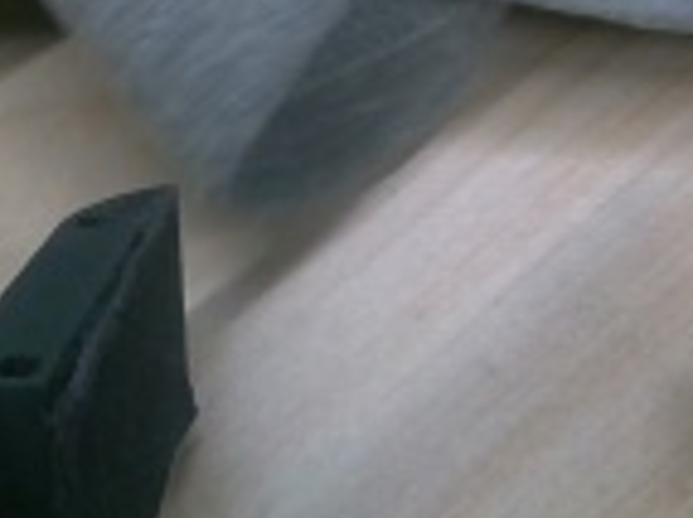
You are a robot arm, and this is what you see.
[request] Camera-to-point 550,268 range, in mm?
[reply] 121 mm.
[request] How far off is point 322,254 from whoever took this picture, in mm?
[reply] 121 mm.
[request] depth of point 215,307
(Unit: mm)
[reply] 118 mm.
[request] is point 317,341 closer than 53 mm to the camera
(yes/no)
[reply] No.
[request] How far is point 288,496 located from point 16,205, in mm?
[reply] 46 mm.
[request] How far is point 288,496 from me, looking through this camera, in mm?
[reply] 110 mm.
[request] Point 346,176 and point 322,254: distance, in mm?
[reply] 10 mm.
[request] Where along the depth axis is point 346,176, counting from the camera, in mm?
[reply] 125 mm.
